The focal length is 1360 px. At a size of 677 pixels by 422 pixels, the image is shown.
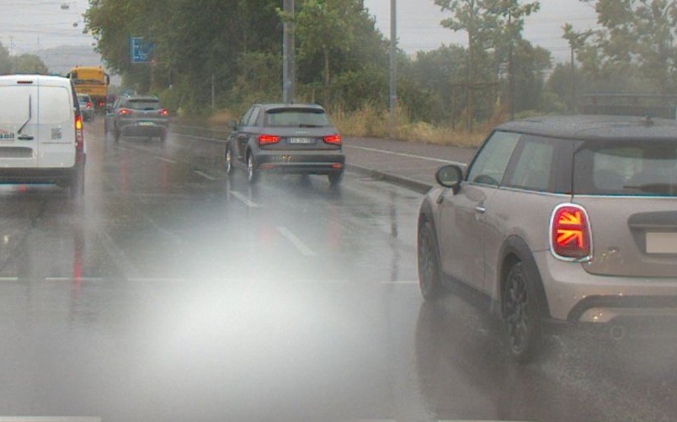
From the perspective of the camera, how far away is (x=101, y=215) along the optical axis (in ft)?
58.0

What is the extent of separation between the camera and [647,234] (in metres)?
7.67

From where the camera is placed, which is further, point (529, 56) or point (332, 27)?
point (332, 27)

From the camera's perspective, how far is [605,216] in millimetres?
7733

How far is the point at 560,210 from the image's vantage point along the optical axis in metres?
7.88

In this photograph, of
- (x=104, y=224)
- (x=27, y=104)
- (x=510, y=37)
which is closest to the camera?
(x=104, y=224)

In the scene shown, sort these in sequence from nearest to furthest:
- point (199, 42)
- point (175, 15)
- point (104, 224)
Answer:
point (104, 224) → point (175, 15) → point (199, 42)

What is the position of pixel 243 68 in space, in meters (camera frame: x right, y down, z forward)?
(-4.39, -6.34, 63.36)

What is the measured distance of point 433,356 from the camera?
336 inches

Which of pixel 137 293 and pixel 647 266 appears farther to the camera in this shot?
pixel 137 293

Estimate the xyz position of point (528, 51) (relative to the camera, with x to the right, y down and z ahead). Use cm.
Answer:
(514, -415, 3772)

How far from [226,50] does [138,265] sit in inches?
2012

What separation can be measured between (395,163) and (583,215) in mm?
20697

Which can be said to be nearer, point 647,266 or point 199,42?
point 647,266

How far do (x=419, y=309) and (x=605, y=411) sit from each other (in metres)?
2.83

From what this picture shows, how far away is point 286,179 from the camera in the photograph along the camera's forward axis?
23.0m

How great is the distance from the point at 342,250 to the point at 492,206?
14226 mm

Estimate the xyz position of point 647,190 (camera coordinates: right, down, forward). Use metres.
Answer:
(1.68, -0.12, 7.74)

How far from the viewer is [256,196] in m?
21.0

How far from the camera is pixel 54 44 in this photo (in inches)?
761

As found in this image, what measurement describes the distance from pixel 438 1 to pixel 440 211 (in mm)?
27615

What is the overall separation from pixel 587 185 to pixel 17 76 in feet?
43.0

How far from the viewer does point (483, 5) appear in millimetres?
37552
